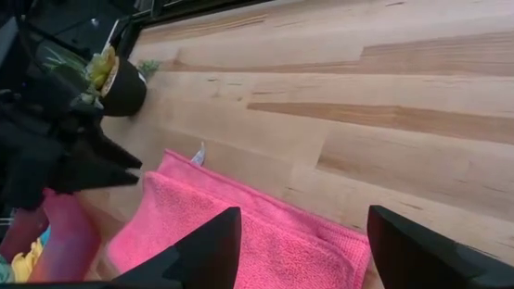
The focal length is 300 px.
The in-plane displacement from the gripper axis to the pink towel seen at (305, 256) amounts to 1.0 cm to the right and 9.0 cm down.
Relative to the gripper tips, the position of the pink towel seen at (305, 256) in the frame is lower.
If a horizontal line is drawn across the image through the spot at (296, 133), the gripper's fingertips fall below it.
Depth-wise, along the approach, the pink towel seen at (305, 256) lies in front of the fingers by 9.8 cm.
